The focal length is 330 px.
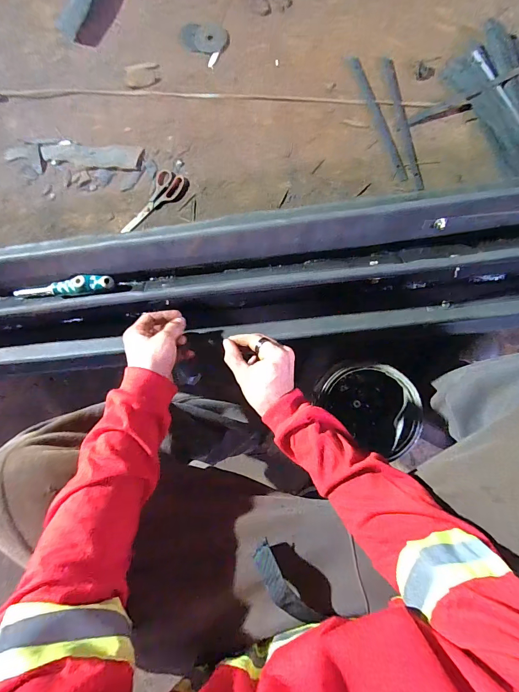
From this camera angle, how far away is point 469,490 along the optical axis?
0.325m

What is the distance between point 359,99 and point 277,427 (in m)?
0.809

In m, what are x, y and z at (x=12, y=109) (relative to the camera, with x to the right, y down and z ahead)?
(-0.659, -0.628, 0.869)

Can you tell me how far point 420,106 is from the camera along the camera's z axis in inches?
30.10

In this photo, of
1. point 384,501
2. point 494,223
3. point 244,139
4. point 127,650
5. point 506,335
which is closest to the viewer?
point 127,650

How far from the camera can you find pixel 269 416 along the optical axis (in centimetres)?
39.3

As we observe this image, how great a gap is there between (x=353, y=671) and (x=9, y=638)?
24.3cm

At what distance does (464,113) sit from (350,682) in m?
0.998

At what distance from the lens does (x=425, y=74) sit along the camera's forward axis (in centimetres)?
77.4

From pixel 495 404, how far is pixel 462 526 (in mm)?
171

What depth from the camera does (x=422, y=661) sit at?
21.8 centimetres

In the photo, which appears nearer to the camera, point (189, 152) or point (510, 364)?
point (510, 364)

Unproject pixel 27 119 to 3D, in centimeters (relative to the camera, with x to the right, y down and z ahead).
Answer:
(-61.1, -59.6, 85.9)

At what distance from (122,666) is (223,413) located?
38.1 cm

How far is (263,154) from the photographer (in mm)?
788

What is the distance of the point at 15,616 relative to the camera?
0.246 m

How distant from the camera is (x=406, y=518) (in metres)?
0.314

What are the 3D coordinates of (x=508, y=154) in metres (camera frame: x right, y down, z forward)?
(0.541, -0.416, 0.711)

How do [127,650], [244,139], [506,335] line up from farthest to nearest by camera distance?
[244,139] → [506,335] → [127,650]

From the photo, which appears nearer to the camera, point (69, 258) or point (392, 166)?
point (69, 258)

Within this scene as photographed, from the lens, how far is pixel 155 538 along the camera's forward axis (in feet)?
1.290

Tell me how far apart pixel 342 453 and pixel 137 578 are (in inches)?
10.49

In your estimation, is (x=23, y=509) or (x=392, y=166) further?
(x=392, y=166)
